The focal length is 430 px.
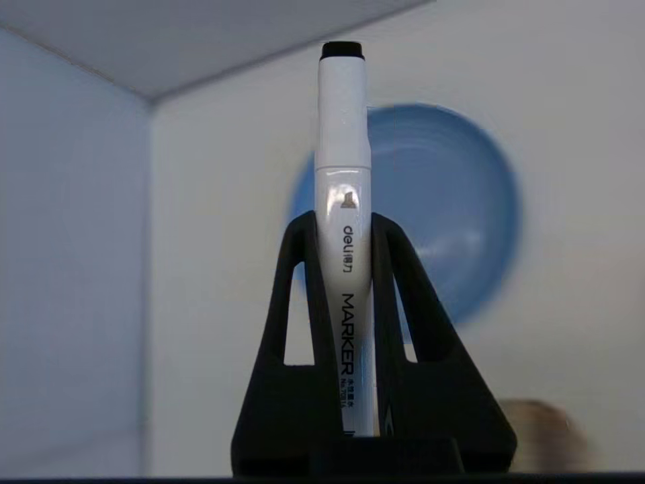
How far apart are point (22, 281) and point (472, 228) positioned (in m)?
0.41

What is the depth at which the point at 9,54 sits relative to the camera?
1.352ft

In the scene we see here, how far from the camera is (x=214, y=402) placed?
1.475 ft

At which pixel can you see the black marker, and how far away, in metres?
(343,201), 0.114 metres

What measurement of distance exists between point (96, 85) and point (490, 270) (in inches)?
18.43

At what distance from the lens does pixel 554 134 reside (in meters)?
0.34

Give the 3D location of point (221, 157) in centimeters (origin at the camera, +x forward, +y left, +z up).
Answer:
(50.3, 11.8, 9.8)

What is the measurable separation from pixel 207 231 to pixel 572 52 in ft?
1.27

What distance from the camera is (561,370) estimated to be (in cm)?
31.6

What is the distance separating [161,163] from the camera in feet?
1.80

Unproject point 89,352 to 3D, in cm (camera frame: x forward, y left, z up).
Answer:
(44.3, 24.3, -11.5)

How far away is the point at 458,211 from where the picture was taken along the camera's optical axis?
14.35 inches

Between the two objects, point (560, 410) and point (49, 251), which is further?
point (49, 251)

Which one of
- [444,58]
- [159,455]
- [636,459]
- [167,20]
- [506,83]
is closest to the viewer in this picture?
[636,459]

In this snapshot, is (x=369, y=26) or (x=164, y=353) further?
(x=164, y=353)

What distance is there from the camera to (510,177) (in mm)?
352

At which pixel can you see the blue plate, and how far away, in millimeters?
(448, 201), 369 millimeters

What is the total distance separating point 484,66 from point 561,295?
0.20 meters

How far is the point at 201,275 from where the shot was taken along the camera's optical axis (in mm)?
487
